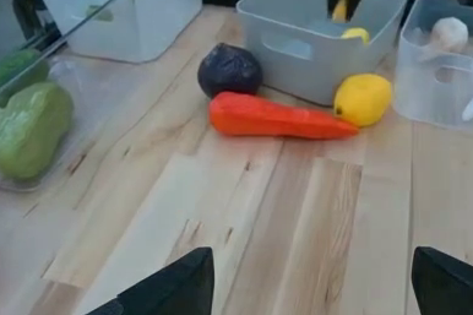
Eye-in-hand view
**Question:** Is the claw currently positioned left of the orange carrot? Return JSON.
**Answer:** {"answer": false}

**Question:** Quick one: left or right to line the gripper up with the dark purple ball-shaped vegetable? Return JSON.
**Answer:** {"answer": "left"}

